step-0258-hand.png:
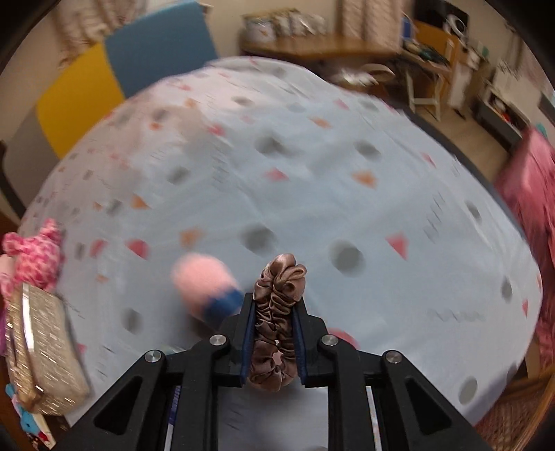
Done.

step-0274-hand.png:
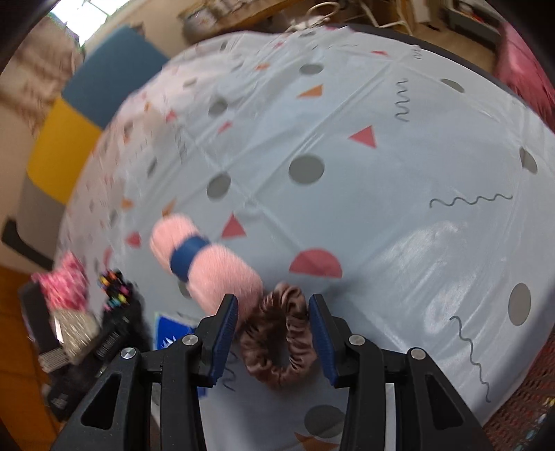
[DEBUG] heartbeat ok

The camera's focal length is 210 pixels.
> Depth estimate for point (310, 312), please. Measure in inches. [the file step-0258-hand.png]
7
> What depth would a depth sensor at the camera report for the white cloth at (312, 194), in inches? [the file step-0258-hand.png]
10
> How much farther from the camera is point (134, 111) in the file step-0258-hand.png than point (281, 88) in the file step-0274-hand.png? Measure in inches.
7
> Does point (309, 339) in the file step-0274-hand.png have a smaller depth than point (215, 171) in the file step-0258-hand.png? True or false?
true
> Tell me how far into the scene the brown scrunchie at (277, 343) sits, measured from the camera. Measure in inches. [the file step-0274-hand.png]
6
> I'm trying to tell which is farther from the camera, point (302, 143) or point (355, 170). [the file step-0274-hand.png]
point (302, 143)
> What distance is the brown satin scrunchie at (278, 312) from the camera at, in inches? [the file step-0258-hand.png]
4
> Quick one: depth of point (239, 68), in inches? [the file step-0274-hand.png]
11
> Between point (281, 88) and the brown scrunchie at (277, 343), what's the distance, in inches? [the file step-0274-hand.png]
11
